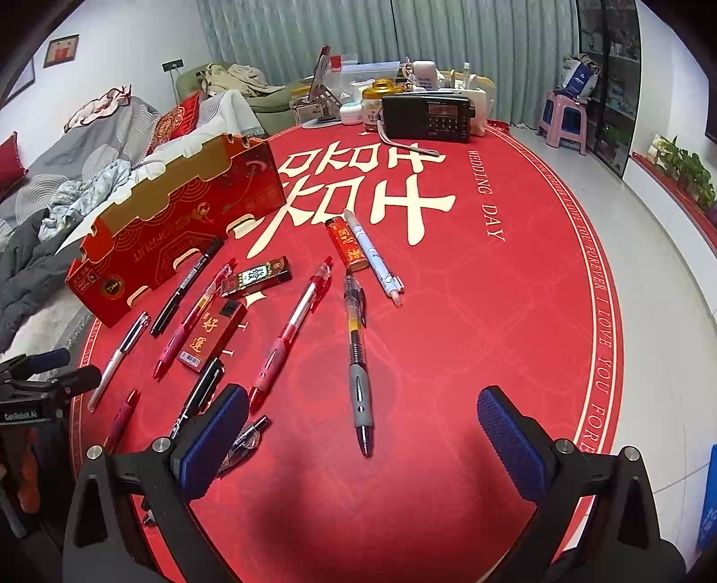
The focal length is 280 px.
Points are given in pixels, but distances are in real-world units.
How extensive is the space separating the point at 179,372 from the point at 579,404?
30.1cm

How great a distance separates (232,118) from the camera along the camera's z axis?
3.799ft

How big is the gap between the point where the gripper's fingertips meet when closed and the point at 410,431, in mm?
48

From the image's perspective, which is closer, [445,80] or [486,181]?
[486,181]

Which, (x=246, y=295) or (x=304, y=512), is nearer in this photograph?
(x=304, y=512)

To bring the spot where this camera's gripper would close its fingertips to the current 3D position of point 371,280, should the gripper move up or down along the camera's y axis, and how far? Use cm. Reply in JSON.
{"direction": "up", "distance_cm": 5.7}

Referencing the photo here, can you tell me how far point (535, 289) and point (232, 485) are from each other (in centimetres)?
26.4

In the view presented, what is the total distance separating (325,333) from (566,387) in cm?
17.6

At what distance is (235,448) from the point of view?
142mm

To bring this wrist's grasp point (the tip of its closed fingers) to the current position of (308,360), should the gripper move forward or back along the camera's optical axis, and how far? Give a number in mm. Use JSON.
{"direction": "forward", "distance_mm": 55}

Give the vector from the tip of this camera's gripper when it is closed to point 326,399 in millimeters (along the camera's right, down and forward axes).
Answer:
(-23, 22, 36)

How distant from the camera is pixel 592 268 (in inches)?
7.90

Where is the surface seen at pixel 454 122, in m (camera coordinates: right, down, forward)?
(0.161, -0.318, 0.383)

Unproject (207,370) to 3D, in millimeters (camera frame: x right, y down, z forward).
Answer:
(-113, 47, 177)

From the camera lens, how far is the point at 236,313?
20.9 centimetres

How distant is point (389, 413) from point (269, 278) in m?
0.149

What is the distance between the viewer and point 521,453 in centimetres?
6.8

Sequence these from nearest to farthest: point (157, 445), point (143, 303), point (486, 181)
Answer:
point (157, 445) → point (143, 303) → point (486, 181)

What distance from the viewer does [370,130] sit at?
50.2cm

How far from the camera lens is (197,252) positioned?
11.21 inches

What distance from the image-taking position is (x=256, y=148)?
25.3cm

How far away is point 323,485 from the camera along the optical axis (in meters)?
0.131

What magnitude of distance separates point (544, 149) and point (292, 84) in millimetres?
2079

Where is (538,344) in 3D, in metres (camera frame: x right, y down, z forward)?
(0.126, 0.027, 0.166)

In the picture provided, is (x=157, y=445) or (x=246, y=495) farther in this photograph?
(x=246, y=495)

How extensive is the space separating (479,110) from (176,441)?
58.2cm

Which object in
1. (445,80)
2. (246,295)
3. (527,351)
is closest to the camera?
(527,351)
